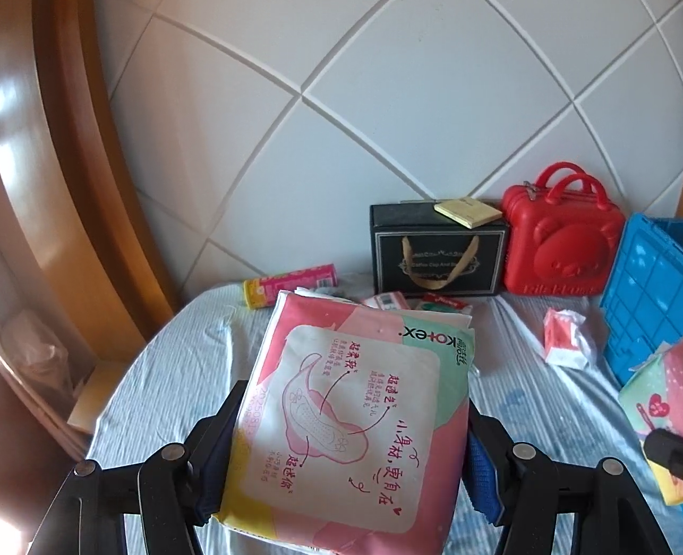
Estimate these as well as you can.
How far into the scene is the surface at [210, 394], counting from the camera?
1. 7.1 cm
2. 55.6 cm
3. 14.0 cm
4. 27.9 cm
2
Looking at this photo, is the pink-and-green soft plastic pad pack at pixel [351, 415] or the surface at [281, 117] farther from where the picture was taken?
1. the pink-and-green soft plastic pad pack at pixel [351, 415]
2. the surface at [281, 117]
2
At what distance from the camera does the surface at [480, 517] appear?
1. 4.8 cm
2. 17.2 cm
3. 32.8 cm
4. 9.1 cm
3
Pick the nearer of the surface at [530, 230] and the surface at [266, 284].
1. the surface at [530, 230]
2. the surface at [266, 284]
1
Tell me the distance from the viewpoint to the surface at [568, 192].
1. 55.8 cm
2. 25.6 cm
1
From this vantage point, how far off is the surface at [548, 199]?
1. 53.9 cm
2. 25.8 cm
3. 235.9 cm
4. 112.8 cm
1
